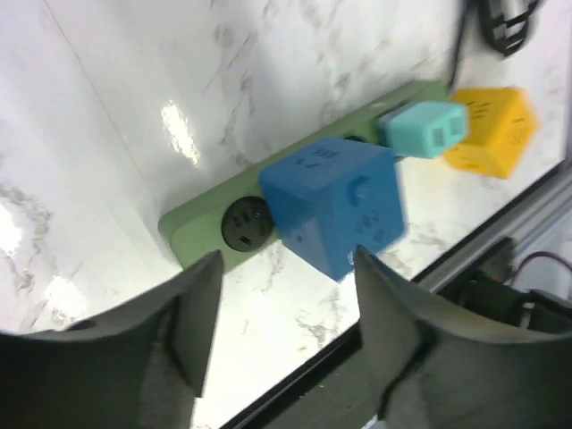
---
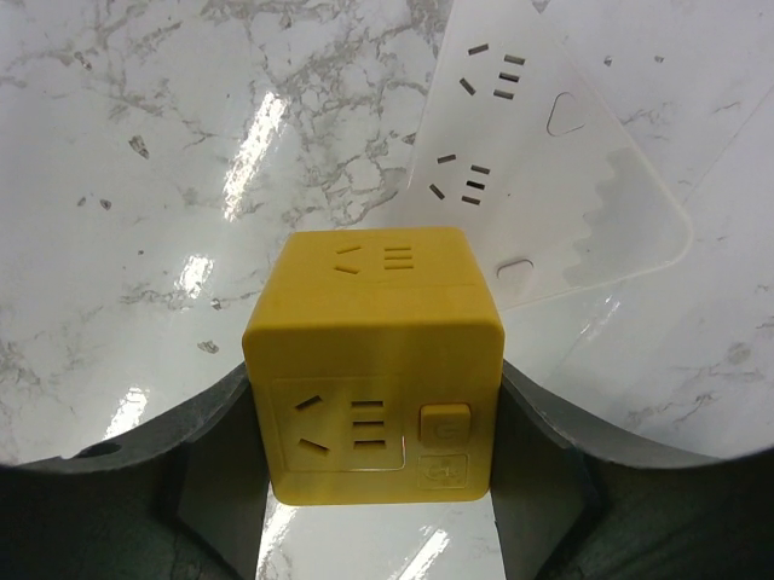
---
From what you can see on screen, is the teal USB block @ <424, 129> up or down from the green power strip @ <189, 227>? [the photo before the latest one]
Up.
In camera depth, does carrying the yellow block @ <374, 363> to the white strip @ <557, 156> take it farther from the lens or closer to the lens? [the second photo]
Farther.
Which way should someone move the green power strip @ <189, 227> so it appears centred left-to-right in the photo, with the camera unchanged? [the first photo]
Right.
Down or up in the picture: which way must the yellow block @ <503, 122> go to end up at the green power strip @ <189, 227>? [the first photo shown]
Down.
